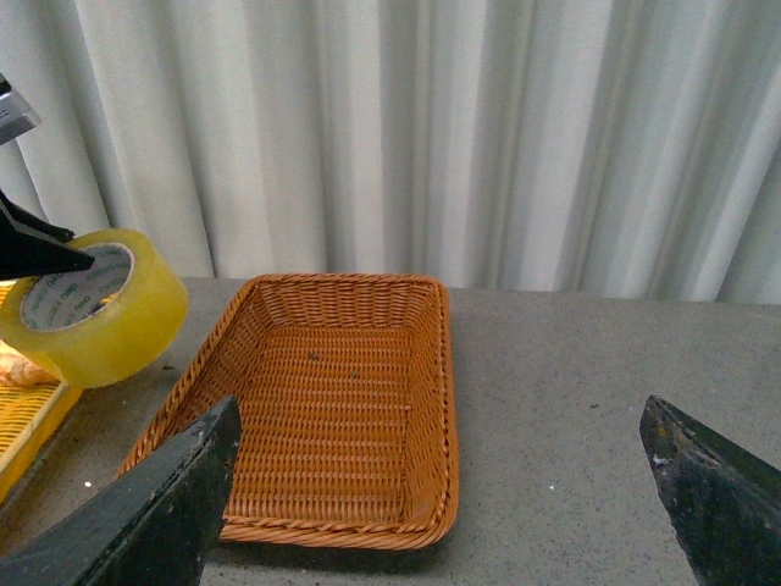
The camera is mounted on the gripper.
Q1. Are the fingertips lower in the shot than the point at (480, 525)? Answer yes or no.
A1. No

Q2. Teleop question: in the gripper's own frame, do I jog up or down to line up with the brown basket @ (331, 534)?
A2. Down

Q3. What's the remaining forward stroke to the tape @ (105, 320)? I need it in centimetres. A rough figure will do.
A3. Approximately 19 cm

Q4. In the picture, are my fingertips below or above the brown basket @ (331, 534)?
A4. Above

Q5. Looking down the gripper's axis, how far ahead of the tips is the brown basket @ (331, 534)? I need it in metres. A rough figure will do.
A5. Approximately 0.12 m

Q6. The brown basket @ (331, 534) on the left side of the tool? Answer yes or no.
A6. Yes

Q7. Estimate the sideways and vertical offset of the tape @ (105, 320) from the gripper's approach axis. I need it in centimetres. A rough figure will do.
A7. Left 19 cm and down 10 cm

